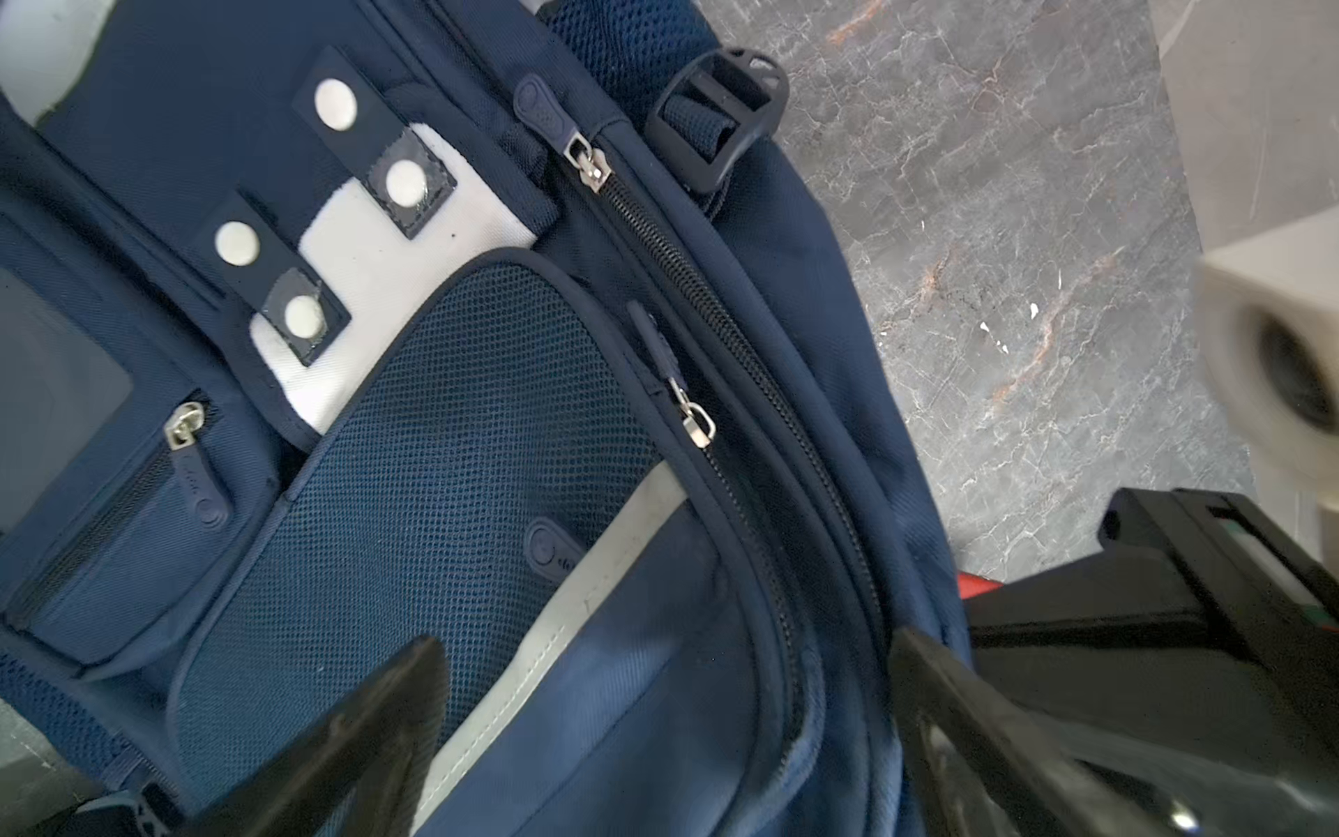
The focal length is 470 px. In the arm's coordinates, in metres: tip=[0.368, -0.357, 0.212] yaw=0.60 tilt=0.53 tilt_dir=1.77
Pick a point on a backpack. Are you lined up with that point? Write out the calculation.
Backpack: pixel (448, 367)
Where the gripper would land: (643, 612)
Error right in the picture: about -0.056 m
Error up in the picture: about 0.062 m
Picture right, in the arm's axes = (cos(yaw), sin(yaw)) = (cos(0.60), sin(0.60)) = (0.825, 0.565)
Picture up, in the arm's axes = (-sin(yaw), cos(yaw)) = (-0.565, 0.825)
Move = error right * picture right + error up * picture up = -0.056 * (0.825, 0.565) + 0.062 * (-0.565, 0.825) = (-0.081, 0.020) m
Target = tip + move = (0.368, -0.357) + (-0.081, 0.020) = (0.287, -0.337) m
Length of the move = sqrt((-0.081)^2 + 0.020^2) = 0.083 m
Lined up (within 0.02 m)? 0.083 >= 0.02, so no
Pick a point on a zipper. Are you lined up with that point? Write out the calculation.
Zipper: pixel (188, 420)
Where the gripper would land: (643, 612)
Error right in the picture: about -0.156 m
Error up in the picture: about 0.047 m
Picture right, in the arm's axes = (cos(yaw), sin(yaw)) = (cos(0.60), sin(0.60)) = (0.825, 0.565)
Picture up, in the arm's axes = (-sin(yaw), cos(yaw)) = (-0.565, 0.825)
Move = error right * picture right + error up * picture up = -0.156 * (0.825, 0.565) + 0.047 * (-0.565, 0.825) = (-0.155, -0.049) m
Target = tip + move = (0.368, -0.357) + (-0.155, -0.049) = (0.213, -0.406) m
Length of the move = sqrt((-0.155)^2 + (-0.049)^2) = 0.163 m
Lined up (within 0.02 m)? 0.163 >= 0.02, so no
